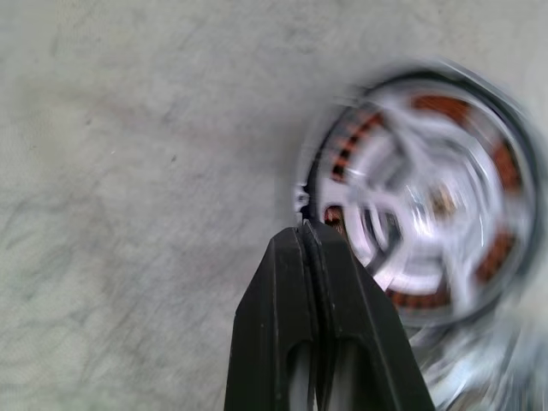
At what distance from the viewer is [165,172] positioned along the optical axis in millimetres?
118

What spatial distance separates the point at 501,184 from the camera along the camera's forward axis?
0.116 m

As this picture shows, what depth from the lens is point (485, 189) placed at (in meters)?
0.116

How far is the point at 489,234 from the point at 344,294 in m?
0.082

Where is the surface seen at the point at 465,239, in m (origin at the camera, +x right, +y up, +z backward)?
(0.068, -0.012, -0.115)

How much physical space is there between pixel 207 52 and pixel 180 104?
23mm

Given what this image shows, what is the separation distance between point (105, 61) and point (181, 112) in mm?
30

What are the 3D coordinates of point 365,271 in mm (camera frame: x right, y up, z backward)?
(20, -14, -70)

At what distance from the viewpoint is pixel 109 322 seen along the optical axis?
0.108m

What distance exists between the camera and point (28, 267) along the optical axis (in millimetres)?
104

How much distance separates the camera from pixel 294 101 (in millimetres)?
131

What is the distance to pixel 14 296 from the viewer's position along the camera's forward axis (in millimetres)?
102

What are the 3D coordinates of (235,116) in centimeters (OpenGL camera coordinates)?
(-1.2, 3.3, -12.6)

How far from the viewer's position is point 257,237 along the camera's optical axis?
0.123 meters

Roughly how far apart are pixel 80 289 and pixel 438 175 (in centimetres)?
12.5

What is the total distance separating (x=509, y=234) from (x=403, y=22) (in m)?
0.100

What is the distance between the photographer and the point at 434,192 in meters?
0.115

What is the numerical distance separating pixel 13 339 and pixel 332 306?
100 millimetres
